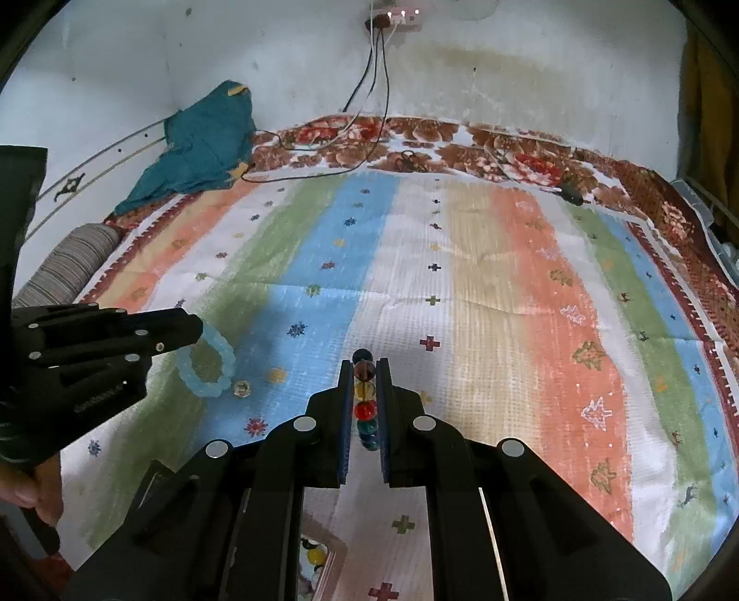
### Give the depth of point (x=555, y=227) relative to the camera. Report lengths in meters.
About 0.439 meters.

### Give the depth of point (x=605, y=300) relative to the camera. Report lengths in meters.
About 0.306 meters.

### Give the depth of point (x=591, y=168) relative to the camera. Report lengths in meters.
About 0.586 meters.

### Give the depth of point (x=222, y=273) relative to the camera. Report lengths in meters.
About 0.381 meters.

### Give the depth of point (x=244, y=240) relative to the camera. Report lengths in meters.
About 0.441 meters.

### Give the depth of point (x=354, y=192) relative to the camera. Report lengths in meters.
About 0.542 meters.

